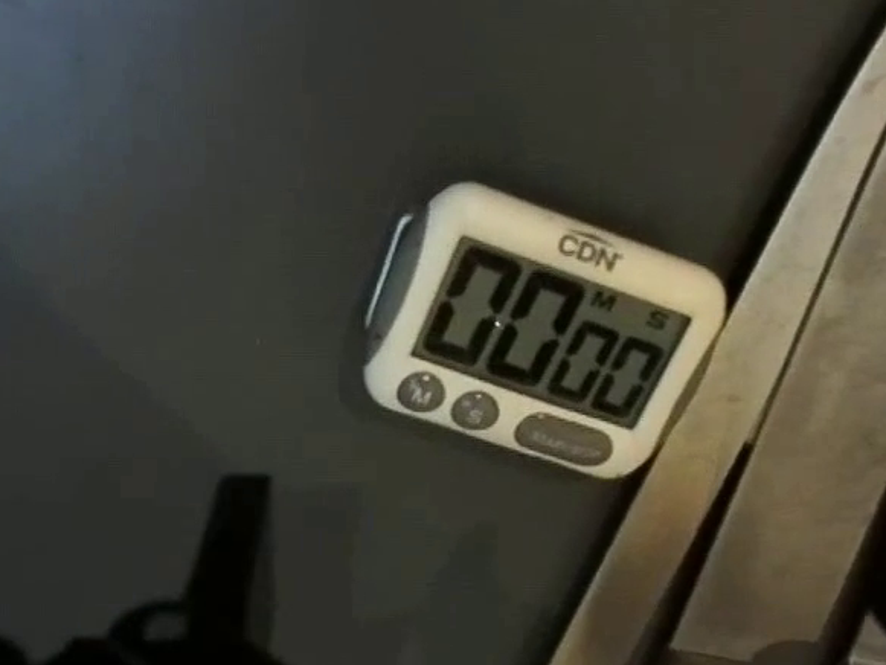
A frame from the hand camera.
Input: In this picture, how far from the camera is the white CDN digital timer at (542, 333)?
Output: It's about 280 mm away.
Input: Do you know how wide the white CDN digital timer at (542, 333) is?
Output: 85 mm
